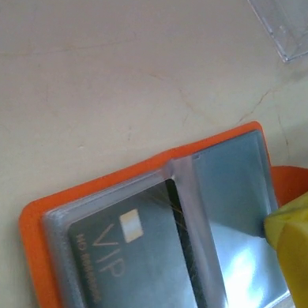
For a straight-on approach to the black card @ (120, 260), what lateral and vertical repositioning does the gripper need first?

left: 0.0 centimeters / down: 2.9 centimeters

how far do I still have to push forward to be even with the black card @ (120, 260)

roughly 1.8 centimeters

